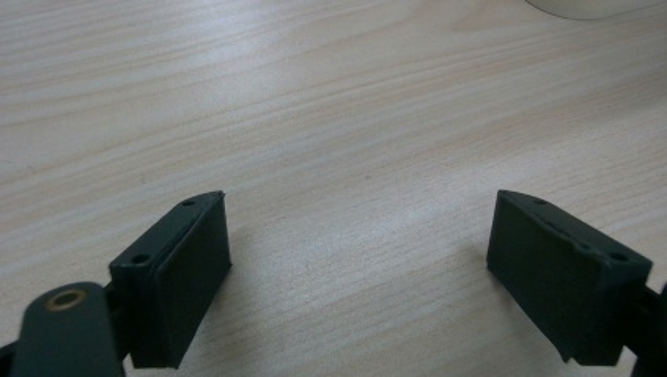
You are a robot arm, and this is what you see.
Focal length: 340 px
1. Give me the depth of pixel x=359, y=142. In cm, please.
~12.5 centimeters
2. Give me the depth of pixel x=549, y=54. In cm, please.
~15.0 centimeters
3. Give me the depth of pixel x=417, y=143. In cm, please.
~12.5 centimeters
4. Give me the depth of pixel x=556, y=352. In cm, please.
~9.2 centimeters
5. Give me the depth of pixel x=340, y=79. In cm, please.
~14.0 centimeters
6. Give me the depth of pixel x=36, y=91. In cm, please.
~13.5 centimeters
